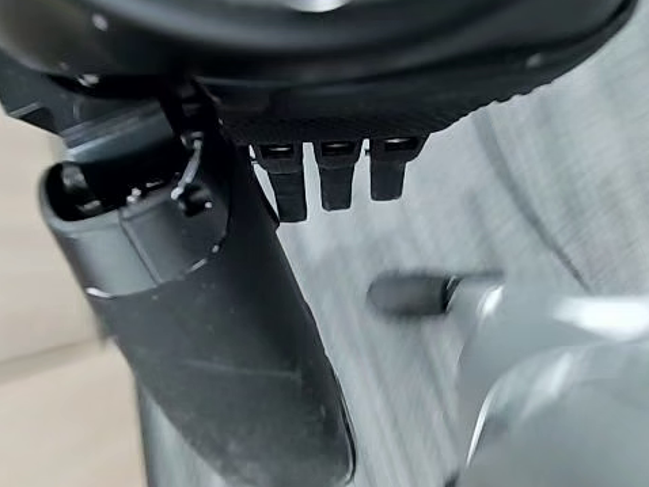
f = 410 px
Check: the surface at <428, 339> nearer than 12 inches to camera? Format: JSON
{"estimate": false}

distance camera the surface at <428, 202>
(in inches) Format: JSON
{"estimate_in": 23.5}

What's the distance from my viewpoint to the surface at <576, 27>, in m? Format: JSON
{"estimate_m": 0.053}

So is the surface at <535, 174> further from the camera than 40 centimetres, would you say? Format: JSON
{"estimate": true}

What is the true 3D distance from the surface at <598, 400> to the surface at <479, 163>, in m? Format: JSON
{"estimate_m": 0.460}

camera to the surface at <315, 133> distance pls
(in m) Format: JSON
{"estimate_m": 0.068}

